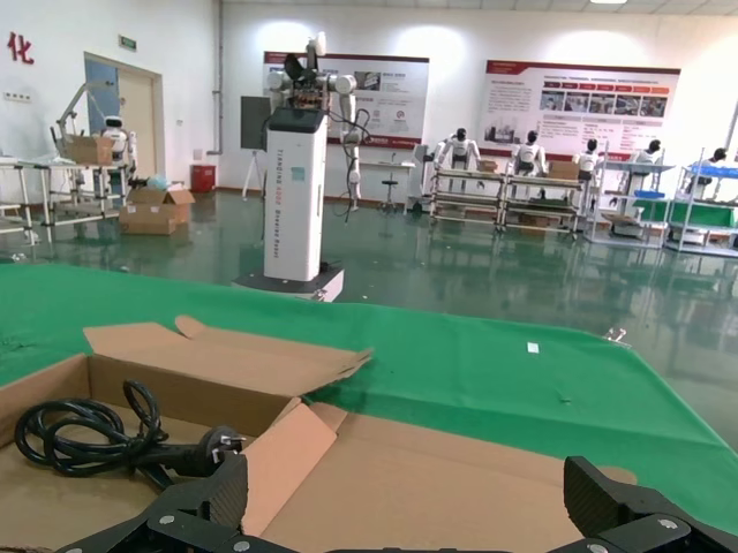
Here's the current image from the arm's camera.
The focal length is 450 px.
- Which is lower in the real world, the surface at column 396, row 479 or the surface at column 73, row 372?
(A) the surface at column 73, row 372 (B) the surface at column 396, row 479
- B
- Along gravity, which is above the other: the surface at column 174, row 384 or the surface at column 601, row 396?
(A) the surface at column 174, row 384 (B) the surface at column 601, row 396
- A
